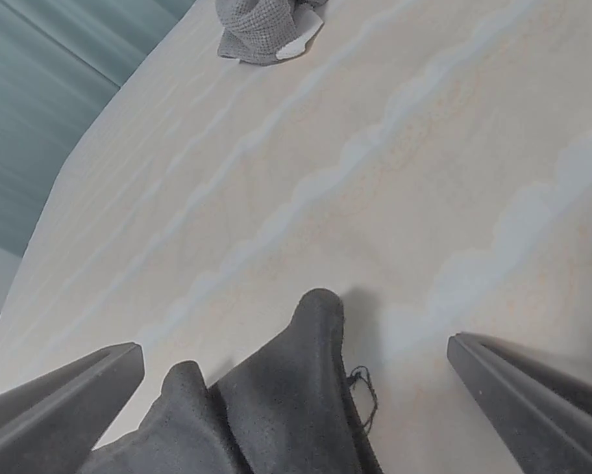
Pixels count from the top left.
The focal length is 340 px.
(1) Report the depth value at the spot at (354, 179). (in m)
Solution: 0.143 m.
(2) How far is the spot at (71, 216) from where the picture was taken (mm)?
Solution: 547 mm.
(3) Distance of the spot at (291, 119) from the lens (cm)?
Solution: 19.5 cm.
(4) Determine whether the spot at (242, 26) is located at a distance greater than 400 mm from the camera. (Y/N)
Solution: N.
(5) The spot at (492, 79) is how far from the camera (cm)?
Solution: 11.3 cm.
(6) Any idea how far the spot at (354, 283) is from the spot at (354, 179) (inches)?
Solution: 1.8 in.
